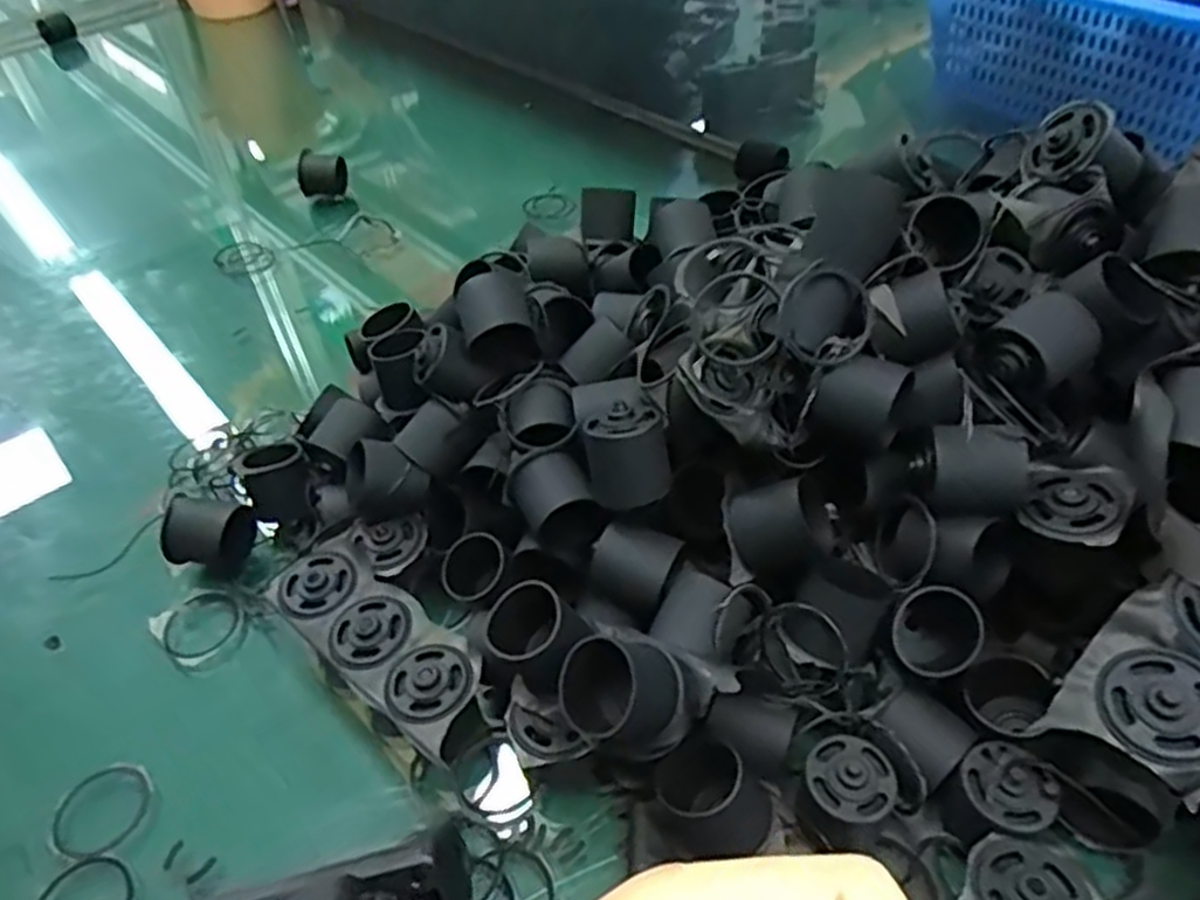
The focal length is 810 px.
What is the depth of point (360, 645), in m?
0.319
